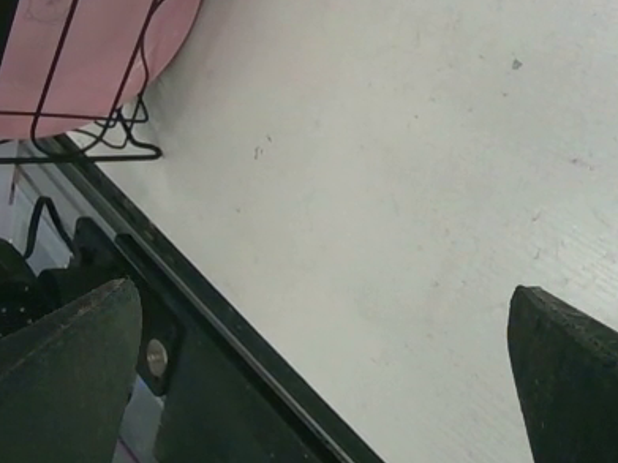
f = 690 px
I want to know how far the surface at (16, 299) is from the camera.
That's 52 centimeters.
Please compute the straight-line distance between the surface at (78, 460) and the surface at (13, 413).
~3 centimeters
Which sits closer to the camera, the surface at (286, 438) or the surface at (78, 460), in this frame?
The surface at (78, 460) is in front.
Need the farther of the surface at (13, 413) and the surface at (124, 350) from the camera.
The surface at (124, 350) lies farther out.
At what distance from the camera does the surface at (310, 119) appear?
42 centimeters or so.
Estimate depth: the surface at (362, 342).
The surface at (362, 342) sits about 39 centimeters away.
